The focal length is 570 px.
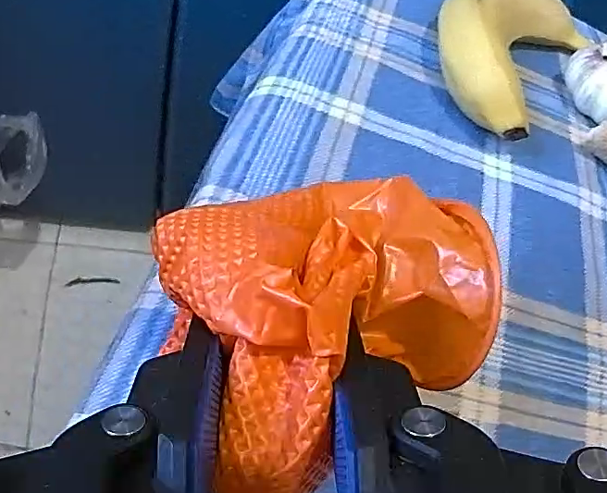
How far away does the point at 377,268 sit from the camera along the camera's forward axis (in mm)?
110

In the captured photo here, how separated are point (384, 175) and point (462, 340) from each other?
0.103 metres

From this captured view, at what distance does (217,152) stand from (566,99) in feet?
0.627

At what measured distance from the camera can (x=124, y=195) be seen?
0.707 meters

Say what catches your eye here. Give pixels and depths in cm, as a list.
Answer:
- crumpled orange plastic bag (330, 263): 10.7 cm

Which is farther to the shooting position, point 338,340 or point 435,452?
point 338,340

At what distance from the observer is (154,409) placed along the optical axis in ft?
0.272

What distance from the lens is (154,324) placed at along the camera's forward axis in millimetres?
153

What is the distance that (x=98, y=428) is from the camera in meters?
0.077

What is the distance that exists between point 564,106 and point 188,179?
1.657 feet

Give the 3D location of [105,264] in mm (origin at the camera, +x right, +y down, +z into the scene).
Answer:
(-279, 31, 775)

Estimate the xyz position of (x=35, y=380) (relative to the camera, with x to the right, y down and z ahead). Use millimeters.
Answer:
(-335, 180, 658)

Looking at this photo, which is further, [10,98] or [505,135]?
[10,98]

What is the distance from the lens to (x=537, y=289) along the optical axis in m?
0.194

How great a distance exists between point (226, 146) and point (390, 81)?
0.087 meters

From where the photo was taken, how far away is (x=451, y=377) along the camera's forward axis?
0.403 feet

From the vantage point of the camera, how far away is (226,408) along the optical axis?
3.81 inches

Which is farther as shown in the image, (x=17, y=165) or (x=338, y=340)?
(x=17, y=165)
